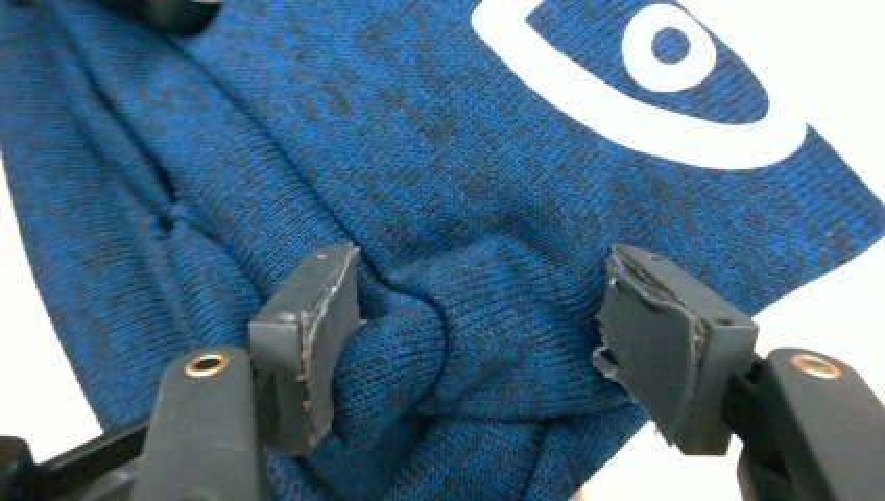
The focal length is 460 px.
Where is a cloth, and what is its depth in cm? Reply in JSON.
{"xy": [439, 188], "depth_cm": 12.4}
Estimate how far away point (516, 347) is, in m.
0.095
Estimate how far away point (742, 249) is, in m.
0.105
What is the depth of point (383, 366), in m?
0.085
